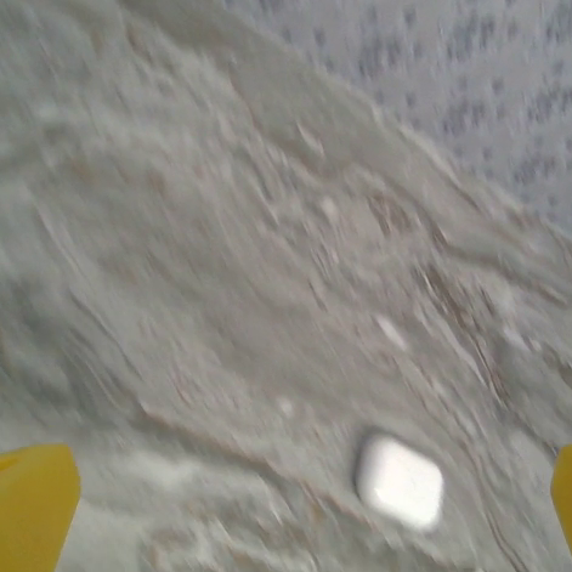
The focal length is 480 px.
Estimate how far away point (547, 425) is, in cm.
41.8
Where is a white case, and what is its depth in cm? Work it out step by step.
Position in the image: (397, 482)
Opposite edges: (382, 513), (417, 451)
Span in pixels = √((417 - 382)² + (513 - 451)²) = 71 px
Physical span ≈ 4.4 cm
Distance from the camera = focal length · physical span / span in pixels = 480 · 4.4 / 71 = 29.7 cm
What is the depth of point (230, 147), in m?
0.359
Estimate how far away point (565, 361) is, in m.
0.479
